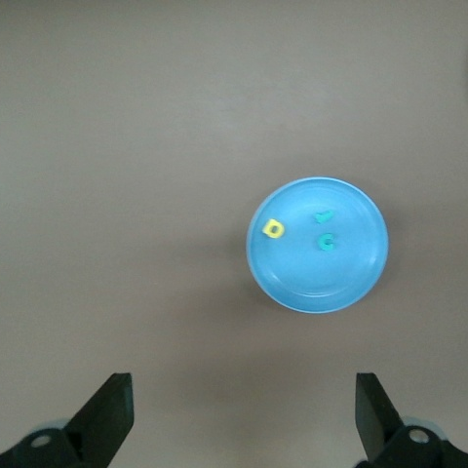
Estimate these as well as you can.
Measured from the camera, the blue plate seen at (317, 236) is 54.8 cm away.
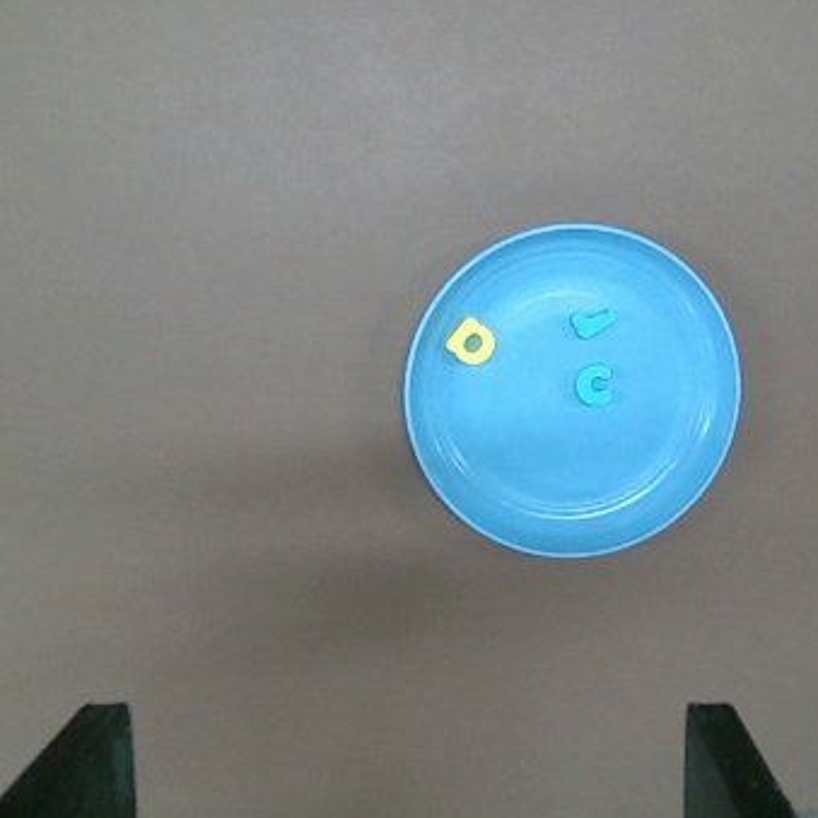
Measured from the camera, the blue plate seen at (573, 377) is 56.3 cm away.
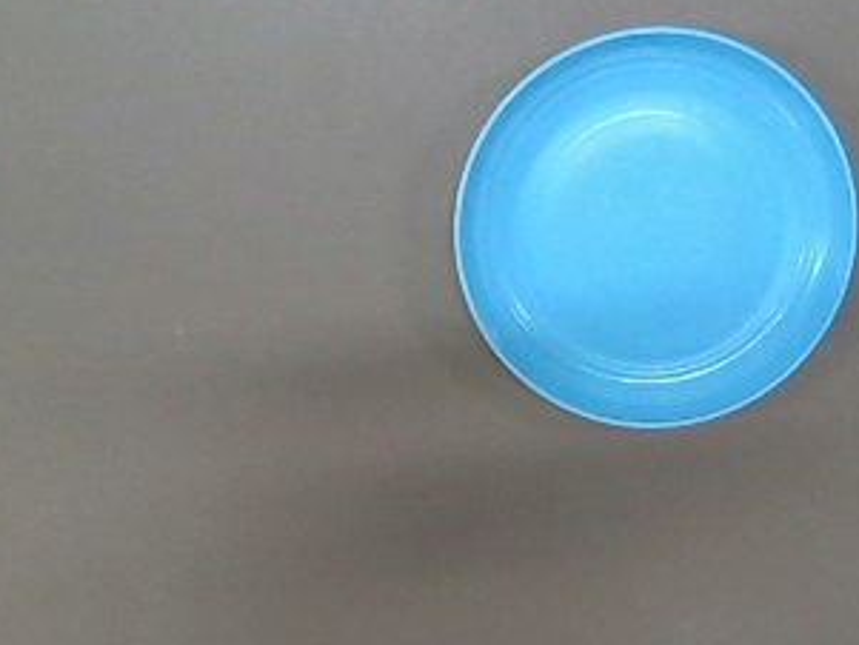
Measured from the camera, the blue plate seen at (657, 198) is 55.5 cm away.
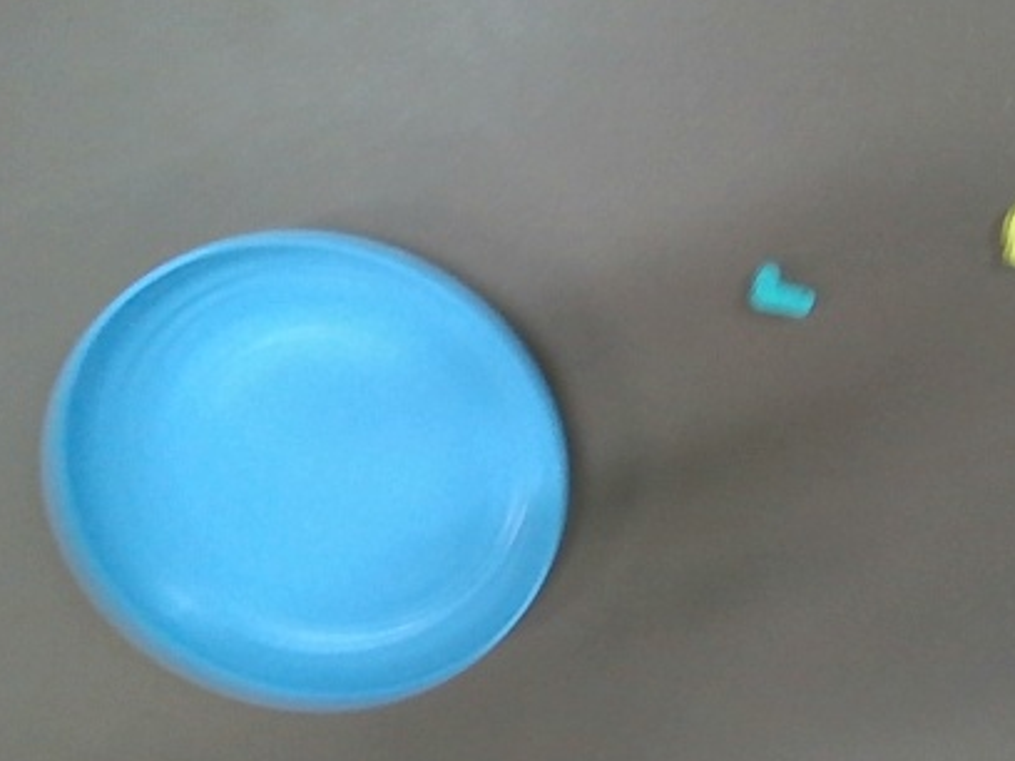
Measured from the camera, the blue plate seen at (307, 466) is 39.8 cm away.
